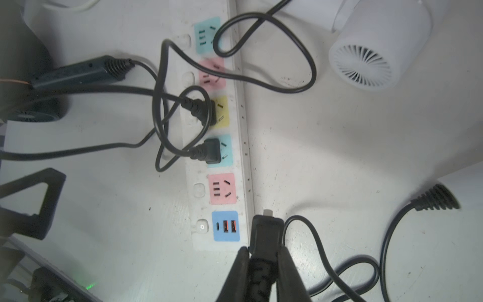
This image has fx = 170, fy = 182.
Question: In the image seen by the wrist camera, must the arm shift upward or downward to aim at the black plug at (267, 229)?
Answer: up

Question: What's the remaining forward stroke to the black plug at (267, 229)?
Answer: about 5 mm

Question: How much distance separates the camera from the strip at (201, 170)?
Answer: about 208 mm

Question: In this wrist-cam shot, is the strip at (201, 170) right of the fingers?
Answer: no

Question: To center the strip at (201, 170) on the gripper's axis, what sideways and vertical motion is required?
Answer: left by 65 mm and down by 20 mm

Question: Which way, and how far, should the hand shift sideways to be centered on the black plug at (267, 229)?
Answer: right by 5 mm

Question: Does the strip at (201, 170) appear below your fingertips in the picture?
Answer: no

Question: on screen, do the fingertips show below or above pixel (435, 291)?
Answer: above

